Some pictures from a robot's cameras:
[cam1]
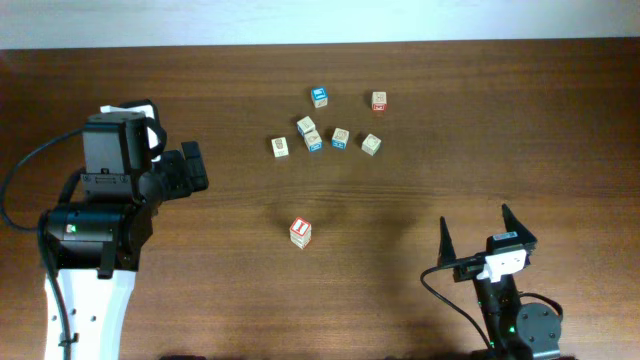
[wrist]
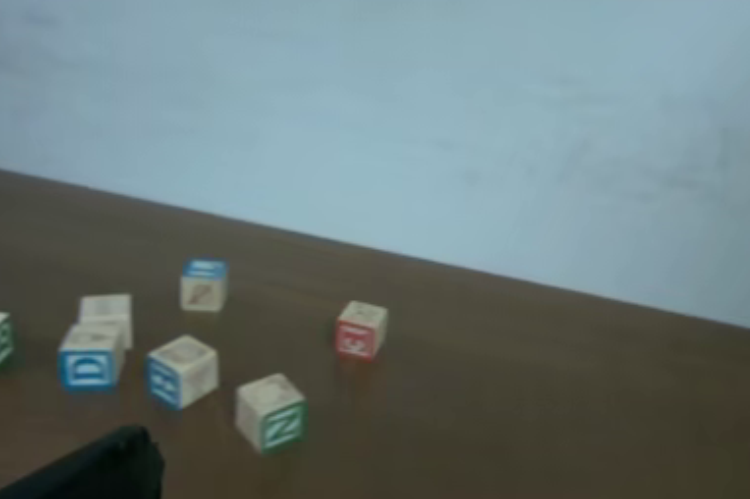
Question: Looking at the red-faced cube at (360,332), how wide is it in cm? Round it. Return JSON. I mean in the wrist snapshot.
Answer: {"value_cm": 4}

